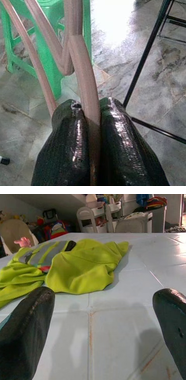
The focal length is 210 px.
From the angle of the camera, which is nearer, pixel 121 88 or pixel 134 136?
pixel 134 136

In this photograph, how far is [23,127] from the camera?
0.832 m

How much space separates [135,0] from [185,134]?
100.5 centimetres

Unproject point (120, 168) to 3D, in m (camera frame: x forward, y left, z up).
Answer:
(0.060, -0.008, -0.022)

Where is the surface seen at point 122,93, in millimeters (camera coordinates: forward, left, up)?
(984, -135, -3)

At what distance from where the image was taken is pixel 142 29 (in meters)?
1.288

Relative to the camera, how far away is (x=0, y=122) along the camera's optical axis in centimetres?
83.2

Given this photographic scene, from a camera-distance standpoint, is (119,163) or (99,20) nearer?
(119,163)

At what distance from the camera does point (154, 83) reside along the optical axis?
104.0 centimetres

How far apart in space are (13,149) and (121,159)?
2.640 ft

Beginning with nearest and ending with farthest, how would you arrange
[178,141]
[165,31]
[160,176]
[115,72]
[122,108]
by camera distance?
[160,176], [122,108], [178,141], [115,72], [165,31]

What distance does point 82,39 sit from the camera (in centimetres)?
8.2

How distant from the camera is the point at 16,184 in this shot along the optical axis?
0.705 m

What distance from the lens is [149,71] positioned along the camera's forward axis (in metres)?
1.085

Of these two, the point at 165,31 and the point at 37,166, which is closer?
the point at 37,166

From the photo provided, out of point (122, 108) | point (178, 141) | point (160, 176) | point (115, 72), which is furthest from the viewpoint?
point (115, 72)

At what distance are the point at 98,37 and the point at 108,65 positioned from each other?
0.220 meters

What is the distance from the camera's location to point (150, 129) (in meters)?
0.889

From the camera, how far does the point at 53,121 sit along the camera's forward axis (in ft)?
0.269

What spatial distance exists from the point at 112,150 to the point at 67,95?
34.87 inches

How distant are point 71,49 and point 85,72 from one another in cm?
1.1

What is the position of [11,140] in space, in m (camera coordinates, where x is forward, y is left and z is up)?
(0.792, 0.323, -0.191)

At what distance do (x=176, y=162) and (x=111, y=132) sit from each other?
850mm
